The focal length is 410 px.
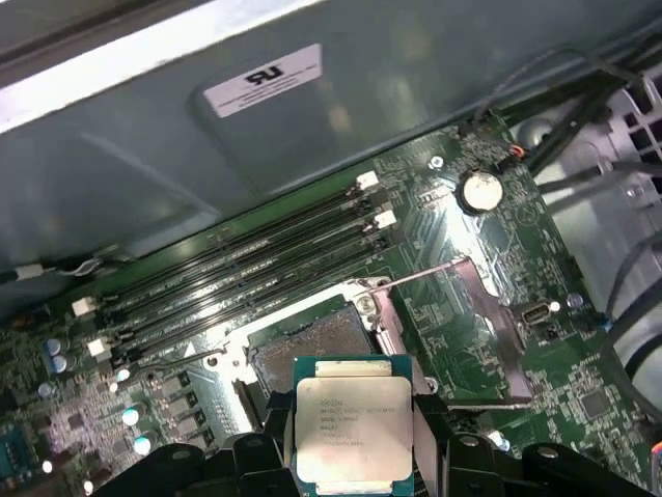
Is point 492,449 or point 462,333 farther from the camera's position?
point 462,333

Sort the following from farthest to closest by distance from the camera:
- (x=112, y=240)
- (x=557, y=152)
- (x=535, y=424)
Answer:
(x=557, y=152) > (x=535, y=424) > (x=112, y=240)

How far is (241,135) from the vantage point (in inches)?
5.14

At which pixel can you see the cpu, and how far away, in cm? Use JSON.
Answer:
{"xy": [352, 424], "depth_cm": 14.5}

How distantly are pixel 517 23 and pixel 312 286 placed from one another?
141 mm

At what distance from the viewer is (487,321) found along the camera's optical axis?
21.2 centimetres

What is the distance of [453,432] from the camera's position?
0.114 metres

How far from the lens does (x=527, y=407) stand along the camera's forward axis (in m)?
0.209

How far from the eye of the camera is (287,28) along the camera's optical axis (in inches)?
3.47

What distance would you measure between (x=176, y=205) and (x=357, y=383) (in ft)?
0.339

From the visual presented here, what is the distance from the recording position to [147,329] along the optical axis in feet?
0.682

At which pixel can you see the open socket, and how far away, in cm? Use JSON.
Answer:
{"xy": [323, 336], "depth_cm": 20.6}

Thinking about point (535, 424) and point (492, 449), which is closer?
point (492, 449)

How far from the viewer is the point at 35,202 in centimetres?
11.6

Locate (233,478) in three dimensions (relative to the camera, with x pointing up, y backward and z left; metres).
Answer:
(-0.054, -0.095, 0.023)

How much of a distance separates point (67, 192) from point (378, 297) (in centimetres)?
14.2

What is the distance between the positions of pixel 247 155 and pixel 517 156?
13.4 centimetres

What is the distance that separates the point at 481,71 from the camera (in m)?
0.172

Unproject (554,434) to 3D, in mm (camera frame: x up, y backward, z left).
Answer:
(-96, -208, -115)
